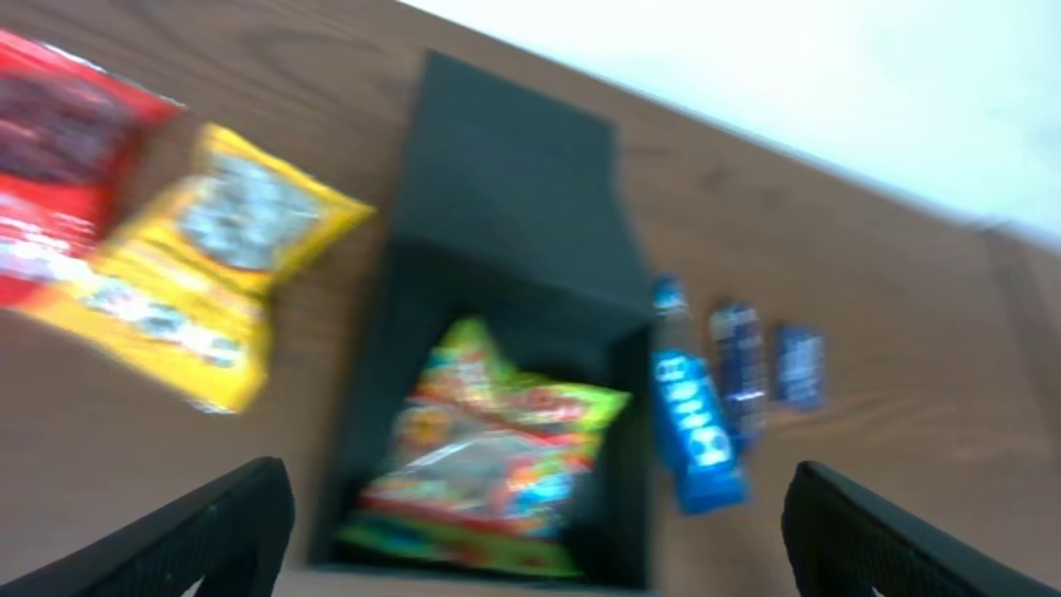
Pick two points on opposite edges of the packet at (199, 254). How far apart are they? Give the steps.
Physical size ≈ 15.2 cm
Edge pixels: (130, 364), (265, 153)
Apparent size = √((265 - 130)² + (364 - 153)²) = 250 px
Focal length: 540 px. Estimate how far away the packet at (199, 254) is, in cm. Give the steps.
Depth = focal length × physical size / apparent size = 540 × 15.2 / 250 = 32.8 cm
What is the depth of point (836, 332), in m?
0.58
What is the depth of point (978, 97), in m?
0.60
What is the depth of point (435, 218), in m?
0.35
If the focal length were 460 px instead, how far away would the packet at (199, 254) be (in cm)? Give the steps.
Depth = focal length × physical size / apparent size = 460 × 15.2 / 250 = 28.0 cm
